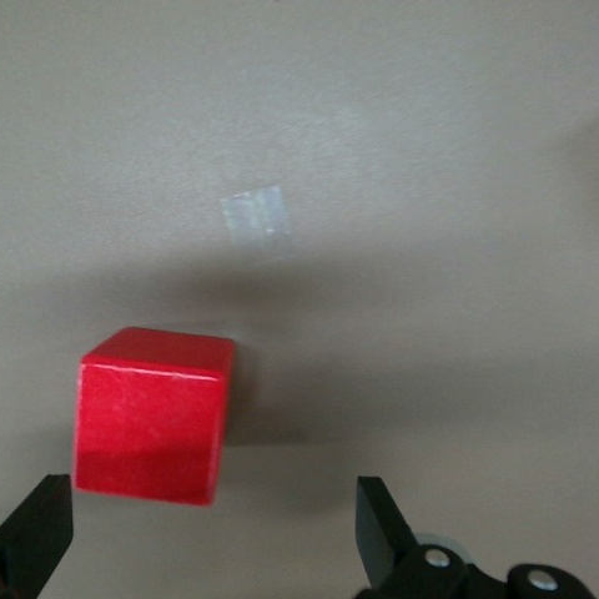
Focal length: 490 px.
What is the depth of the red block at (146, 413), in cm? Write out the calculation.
Real span ≈ 4.7 cm
Edges: (78, 405), (223, 423)
Apparent span = √((223 - 78)² + (423 - 405)²) = 146 px
Distance = focal length · real span / apparent span = 490 · 4.7 / 146 = 15.8 cm
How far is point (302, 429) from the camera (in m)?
0.213
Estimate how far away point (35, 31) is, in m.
0.188
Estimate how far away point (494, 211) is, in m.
0.197
